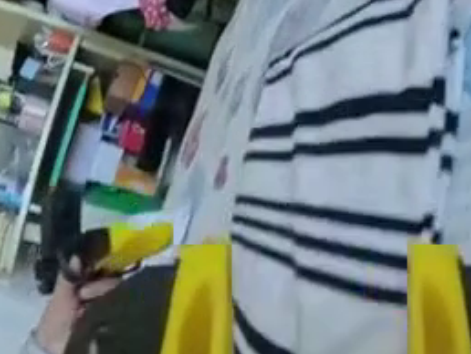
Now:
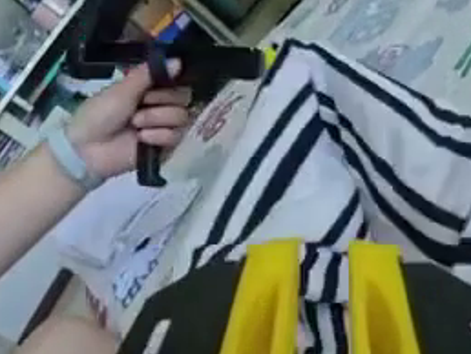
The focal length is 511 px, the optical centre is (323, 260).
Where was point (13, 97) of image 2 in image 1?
[29, 207]
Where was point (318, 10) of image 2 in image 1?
[244, 5]
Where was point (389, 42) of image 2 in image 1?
out of view
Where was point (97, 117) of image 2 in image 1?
moved
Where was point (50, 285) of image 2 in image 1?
out of view
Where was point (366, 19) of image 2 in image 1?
out of view
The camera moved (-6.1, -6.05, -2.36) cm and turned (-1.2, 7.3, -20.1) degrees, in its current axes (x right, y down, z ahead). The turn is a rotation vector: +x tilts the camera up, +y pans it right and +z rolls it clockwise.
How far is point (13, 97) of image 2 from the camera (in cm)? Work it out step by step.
In image 1: (29, 207)
Lens distortion: too large to triangulate
Estimated depth ≈ 181.7 cm
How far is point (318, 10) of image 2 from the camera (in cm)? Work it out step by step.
In image 1: (244, 5)
Lens distortion: too large to triangulate
Estimated depth ≈ 75.3 cm
